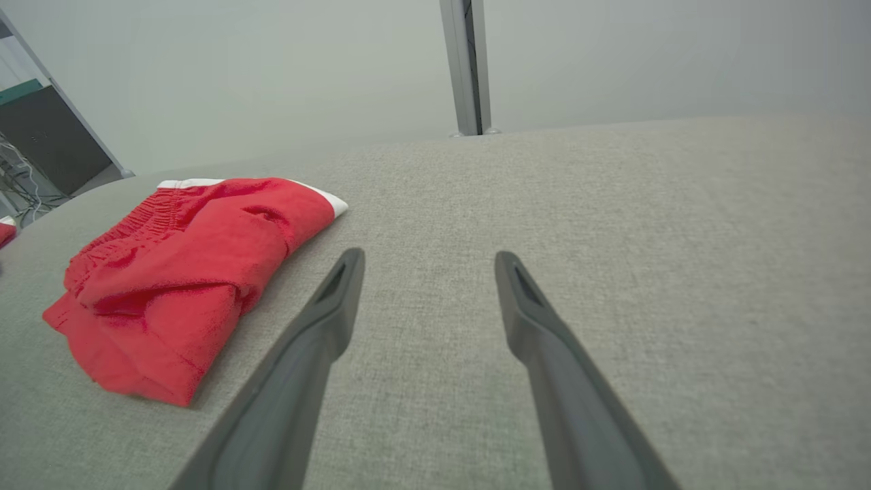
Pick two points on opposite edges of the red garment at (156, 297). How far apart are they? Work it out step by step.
Real span ≈ 14.6 cm
Opposite edges: (92, 378), (252, 179)
Span in pixels = sqrt((252 - 92)^2 + (378 - 179)^2) = 255 px
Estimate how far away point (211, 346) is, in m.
0.163
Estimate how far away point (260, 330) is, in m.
0.185
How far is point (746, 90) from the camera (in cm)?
49.9
